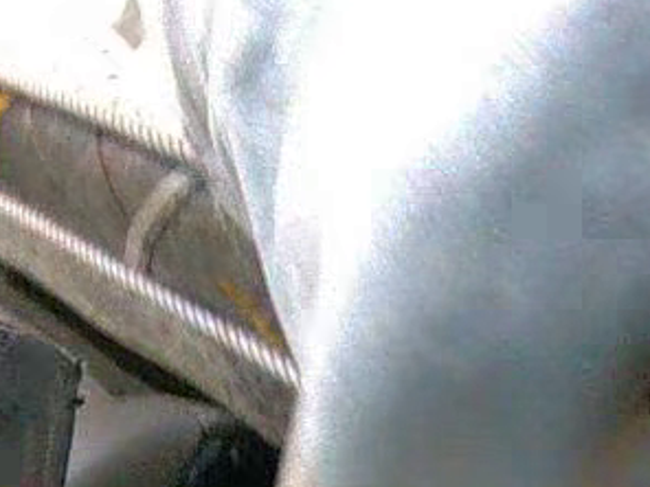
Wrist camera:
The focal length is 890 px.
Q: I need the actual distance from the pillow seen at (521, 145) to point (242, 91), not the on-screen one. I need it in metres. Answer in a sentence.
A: The pillow seen at (521, 145) and point (242, 91) sit about 0.076 metres from each other.
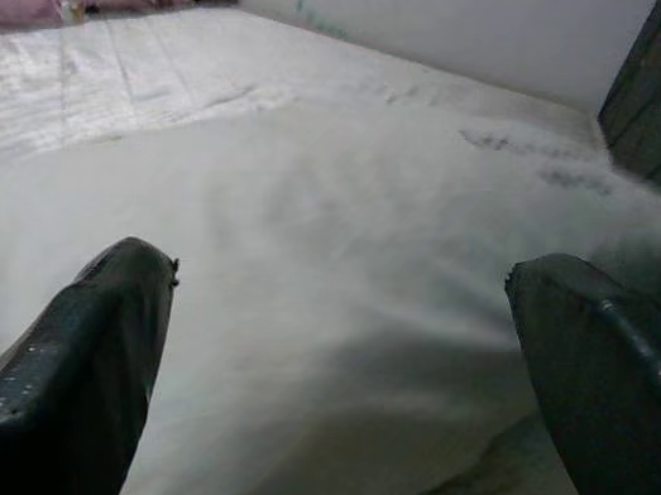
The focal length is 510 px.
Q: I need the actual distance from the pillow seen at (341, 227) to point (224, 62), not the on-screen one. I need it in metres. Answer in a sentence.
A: The pillow seen at (341, 227) and point (224, 62) sit about 0.853 metres from each other.
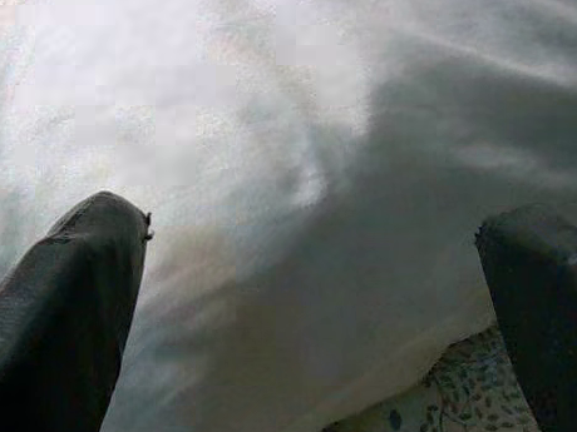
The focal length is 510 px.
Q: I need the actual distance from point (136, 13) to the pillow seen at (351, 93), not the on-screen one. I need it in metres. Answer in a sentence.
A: Point (136, 13) and the pillow seen at (351, 93) sit about 0.096 metres from each other.
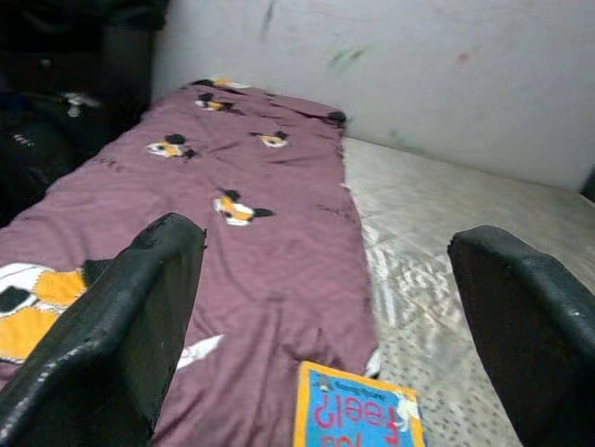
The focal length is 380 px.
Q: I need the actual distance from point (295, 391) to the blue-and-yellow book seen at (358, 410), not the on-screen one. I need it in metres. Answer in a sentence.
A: Point (295, 391) and the blue-and-yellow book seen at (358, 410) sit about 0.078 metres from each other.
